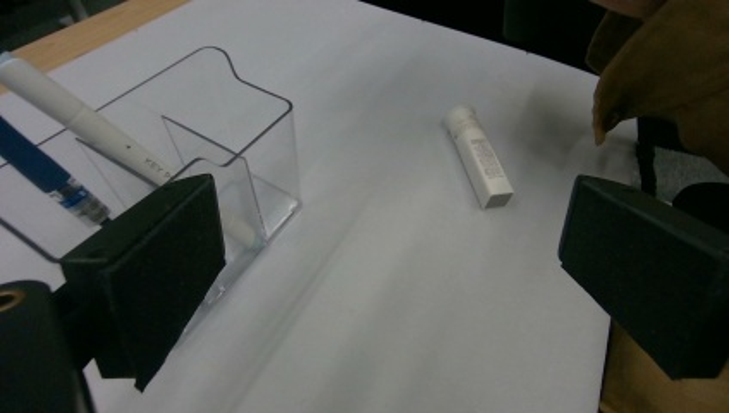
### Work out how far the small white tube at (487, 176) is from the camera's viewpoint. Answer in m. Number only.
0.267

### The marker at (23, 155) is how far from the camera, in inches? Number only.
5.6

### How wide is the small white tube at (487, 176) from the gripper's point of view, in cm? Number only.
2.2

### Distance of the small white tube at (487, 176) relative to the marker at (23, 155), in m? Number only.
0.253

